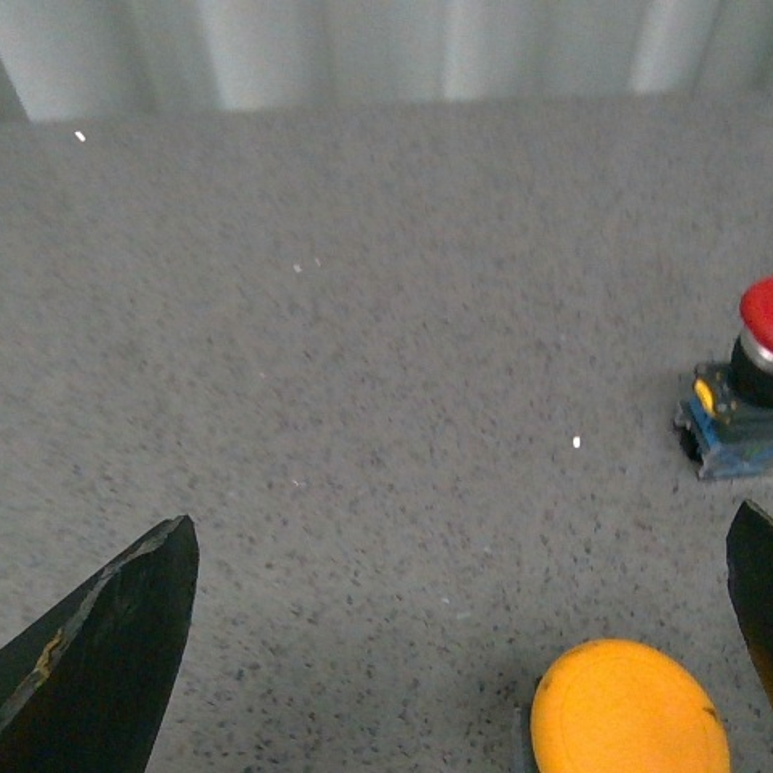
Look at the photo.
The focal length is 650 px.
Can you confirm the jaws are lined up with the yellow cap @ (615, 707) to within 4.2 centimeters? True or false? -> false
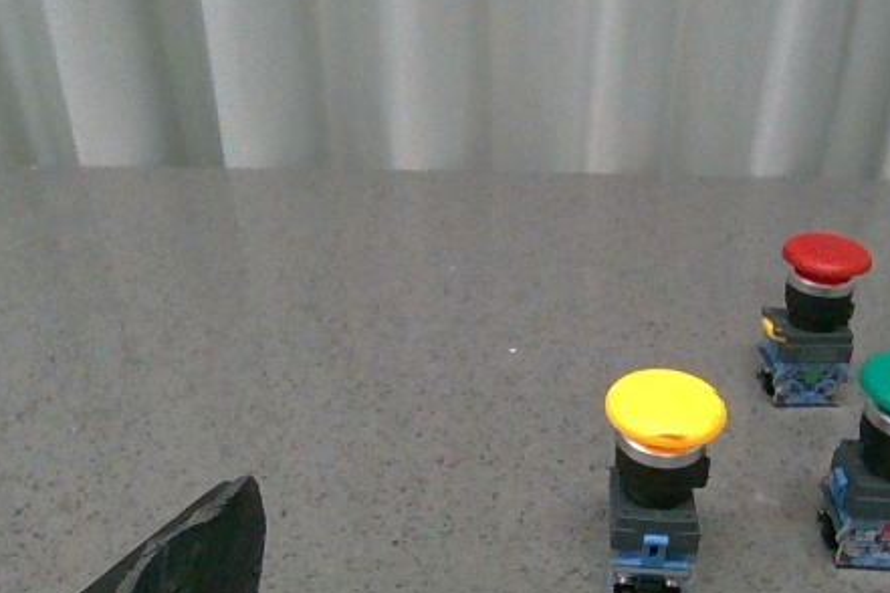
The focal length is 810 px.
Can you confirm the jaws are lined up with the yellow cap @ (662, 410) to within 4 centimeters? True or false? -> false
